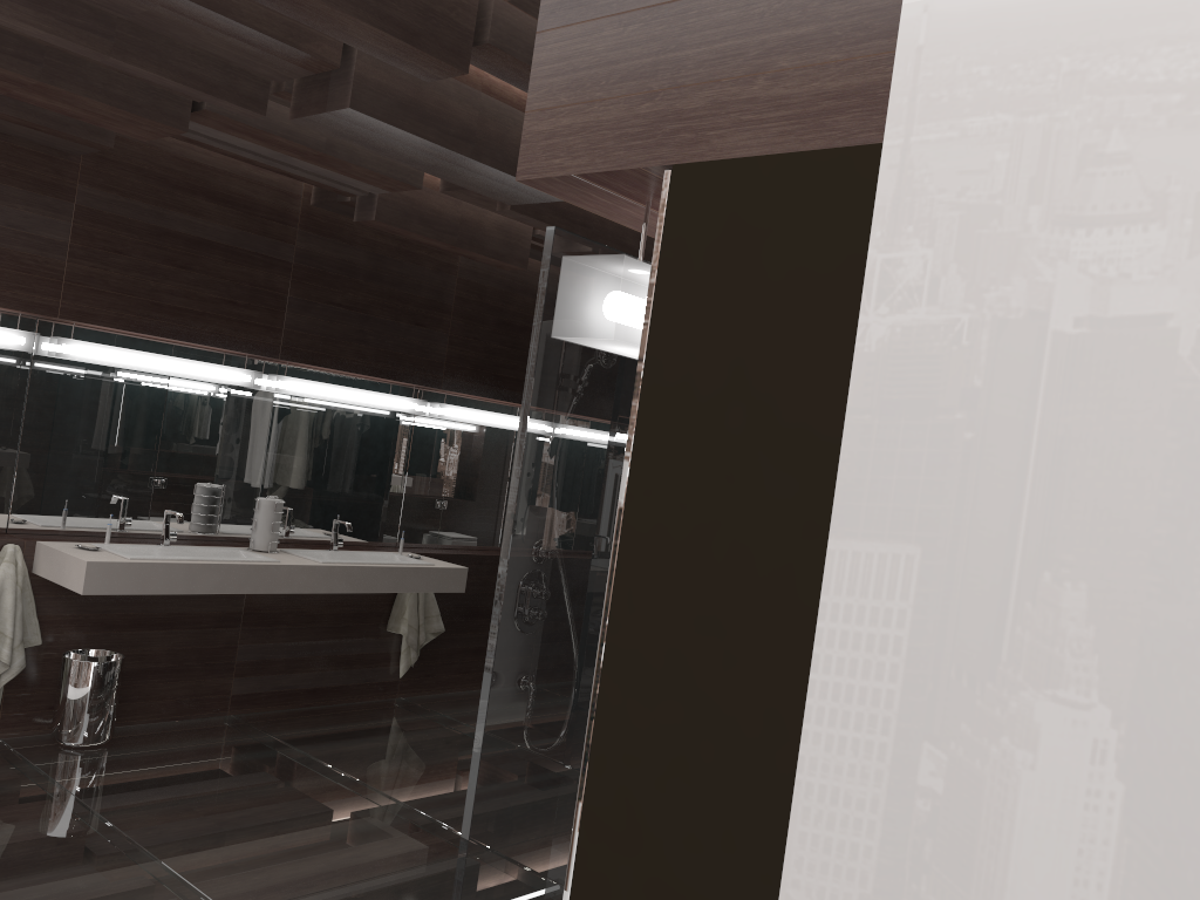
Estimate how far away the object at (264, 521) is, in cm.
496.5
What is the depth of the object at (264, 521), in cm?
495.7
